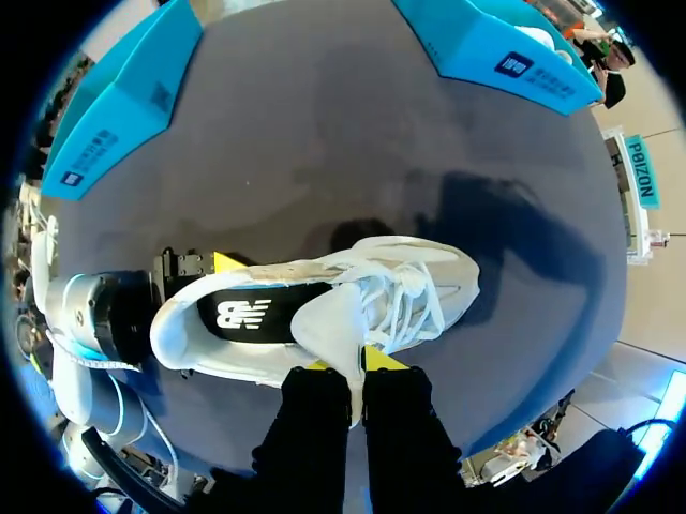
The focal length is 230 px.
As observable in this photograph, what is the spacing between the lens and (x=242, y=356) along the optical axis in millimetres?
168

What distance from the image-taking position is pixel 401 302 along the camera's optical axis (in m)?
0.14

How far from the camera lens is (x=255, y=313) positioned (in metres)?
0.18

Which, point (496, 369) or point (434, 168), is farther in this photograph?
point (496, 369)

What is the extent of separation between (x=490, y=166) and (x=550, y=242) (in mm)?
158

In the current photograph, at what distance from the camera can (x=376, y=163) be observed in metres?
0.23

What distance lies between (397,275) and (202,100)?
1.162 feet

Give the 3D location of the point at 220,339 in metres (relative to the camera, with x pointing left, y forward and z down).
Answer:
(0.134, 0.181, 0.075)

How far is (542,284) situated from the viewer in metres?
0.26

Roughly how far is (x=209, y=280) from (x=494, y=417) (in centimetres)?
43.4

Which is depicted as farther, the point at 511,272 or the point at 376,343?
the point at 511,272

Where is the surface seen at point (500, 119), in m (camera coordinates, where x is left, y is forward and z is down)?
(-0.215, 0.240, -0.219)

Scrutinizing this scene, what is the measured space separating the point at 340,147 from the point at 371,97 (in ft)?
0.28

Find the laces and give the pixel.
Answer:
[413,301]

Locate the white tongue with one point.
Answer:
[334,322]

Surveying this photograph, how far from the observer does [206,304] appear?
0.17m

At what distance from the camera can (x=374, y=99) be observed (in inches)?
8.80

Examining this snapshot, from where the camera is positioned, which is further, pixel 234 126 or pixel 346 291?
pixel 234 126

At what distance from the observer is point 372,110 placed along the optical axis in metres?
0.22
